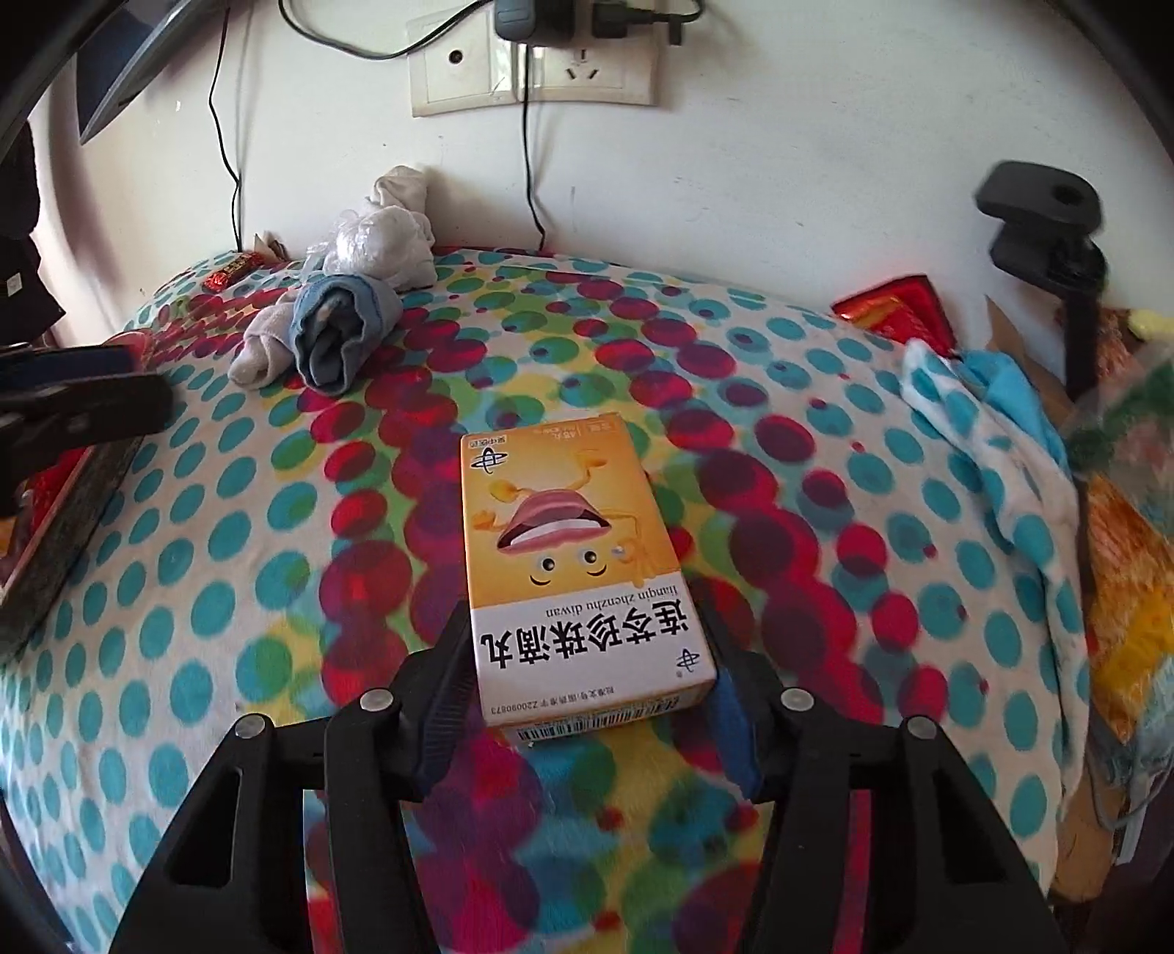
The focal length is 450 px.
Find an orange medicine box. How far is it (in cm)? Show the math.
Position in the image: (566, 558)
Endpoints: (470, 594), (676, 553)
Span in pixels = √((676 - 470)² + (594 - 553)²) = 210 px
Actual span ≈ 5.0 cm
Depth = focal length · actual span / span in pixels = 450 · 5.0 / 210 = 10.7 cm
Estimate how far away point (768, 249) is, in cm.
21.3
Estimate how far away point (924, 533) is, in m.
0.141
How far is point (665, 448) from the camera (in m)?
0.164
